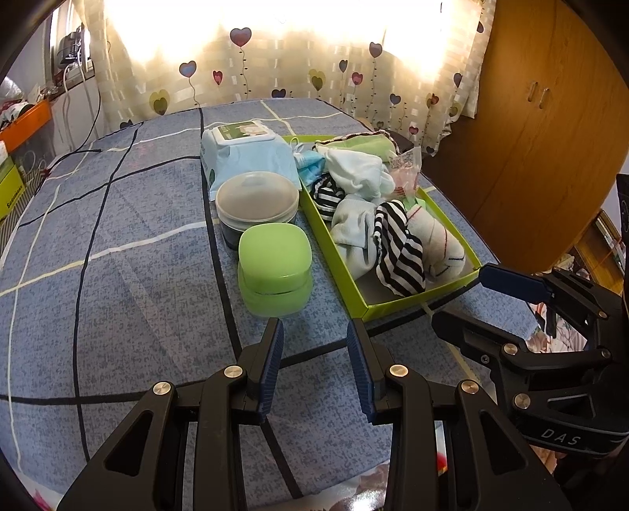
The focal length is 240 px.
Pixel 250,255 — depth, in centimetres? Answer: 15.0 cm
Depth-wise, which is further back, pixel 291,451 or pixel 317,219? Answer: pixel 317,219
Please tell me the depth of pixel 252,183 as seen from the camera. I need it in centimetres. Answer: 19.9 cm
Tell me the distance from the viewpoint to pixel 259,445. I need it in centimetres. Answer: 12.5 cm
